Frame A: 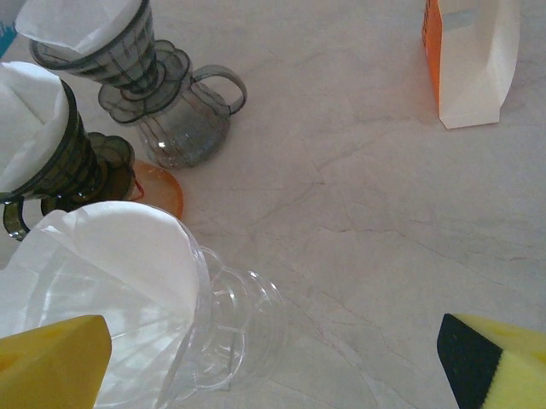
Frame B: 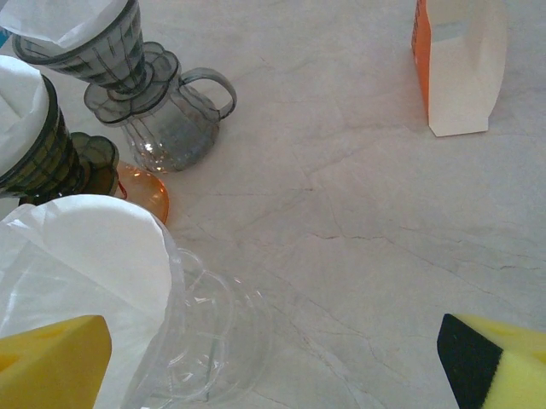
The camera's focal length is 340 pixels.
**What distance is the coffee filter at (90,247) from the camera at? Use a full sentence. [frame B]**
Relative to the camera, the coffee filter at (90,247) sits at a depth of 0.160 m.

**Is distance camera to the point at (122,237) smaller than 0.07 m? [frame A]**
Nope.

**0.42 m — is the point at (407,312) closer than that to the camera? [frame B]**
Yep.

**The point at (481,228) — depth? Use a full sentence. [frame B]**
The camera depth at the point at (481,228) is 0.280 m.

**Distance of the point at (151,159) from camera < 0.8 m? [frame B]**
Yep.

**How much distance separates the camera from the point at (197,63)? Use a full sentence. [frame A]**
The point at (197,63) is at a depth of 0.455 m.

